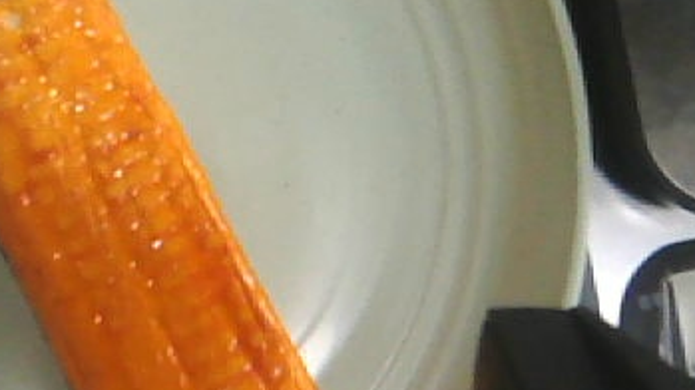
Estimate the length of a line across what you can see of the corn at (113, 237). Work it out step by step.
Actual size ≈ 3.6 cm
Opposite edges: (22, 283), (211, 190)
Size in the image = √((211 - 22)² + (283 - 190)²) = 211 px
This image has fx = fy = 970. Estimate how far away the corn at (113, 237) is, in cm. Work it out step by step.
Distance from the camera = focal length × actual size / size in the image = 970 × 3.6 / 211 = 16.5 cm
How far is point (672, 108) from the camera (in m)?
0.20
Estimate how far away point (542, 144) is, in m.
0.20
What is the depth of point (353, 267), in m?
0.21
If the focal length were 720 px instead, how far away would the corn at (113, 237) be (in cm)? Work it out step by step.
Distance from the camera = focal length × actual size / size in the image = 720 × 3.6 / 211 = 12.3 cm
